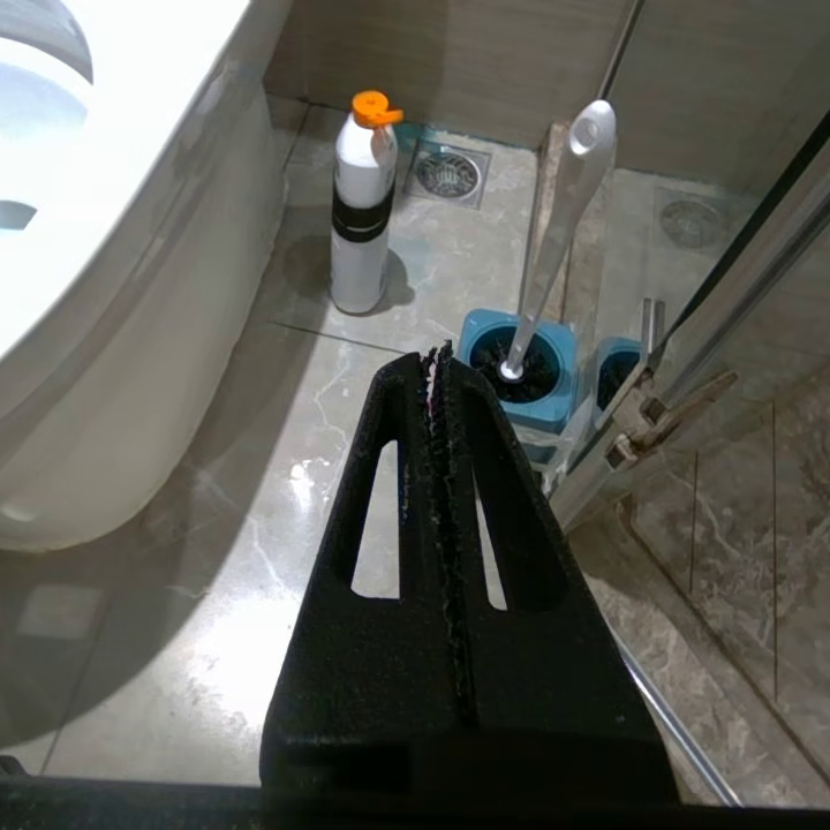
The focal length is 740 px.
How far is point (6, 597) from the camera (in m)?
0.704
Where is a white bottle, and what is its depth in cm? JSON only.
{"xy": [368, 140], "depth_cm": 65.4}
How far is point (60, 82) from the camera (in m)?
0.540
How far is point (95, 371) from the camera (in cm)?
51.7
